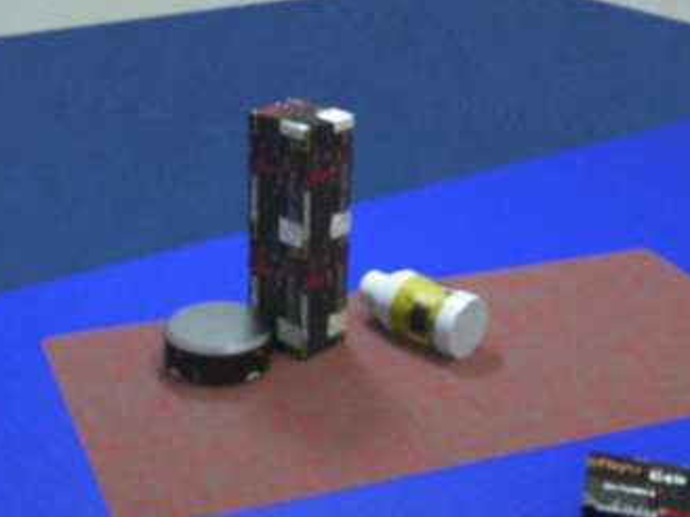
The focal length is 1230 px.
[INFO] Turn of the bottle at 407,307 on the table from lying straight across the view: 42°
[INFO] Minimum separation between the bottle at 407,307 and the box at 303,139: 0.029 m
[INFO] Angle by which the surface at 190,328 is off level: 0°
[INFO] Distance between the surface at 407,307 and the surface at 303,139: 0.173 m
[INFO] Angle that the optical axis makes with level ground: 24°
